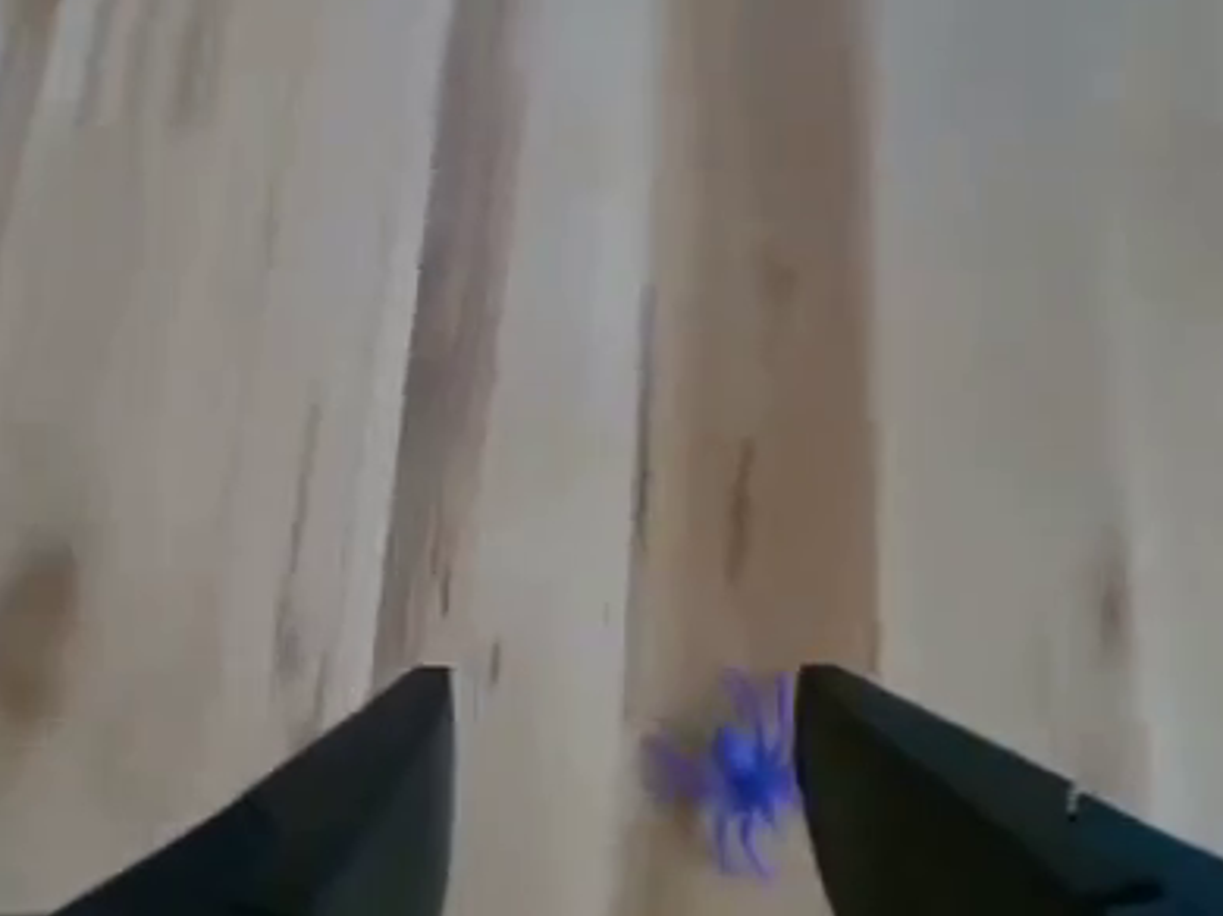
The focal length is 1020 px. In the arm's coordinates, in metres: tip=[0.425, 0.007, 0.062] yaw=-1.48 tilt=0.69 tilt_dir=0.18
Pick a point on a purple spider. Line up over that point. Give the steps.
Purple spider: pixel (735, 782)
Going straight down, the gripper lands at: (633, 768)
Error right in the image: about 0.018 m
Error up in the image: about -0.003 m
Image right, in the arm's axes = (cos(yaw), sin(yaw)) = (cos(-1.48), sin(-1.48)) = (0.091, -0.996)
Image up, in the arm's axes = (-sin(yaw), cos(yaw)) = (0.996, 0.091)
Move = error right * image right + error up * image up = 0.018 * (0.091, -0.996) + (-0.003) * (0.996, 0.091) = (-0.001, -0.018) m
Goal = tip + move = (0.425, 0.007) + (-0.001, -0.018) = (0.424, -0.011) m
Length of the move = sqrt((-0.001)^2 + (-0.018)^2) = 0.018 m
Already lined up (within 0.02 m)? 0.018 < 0.02, so yes
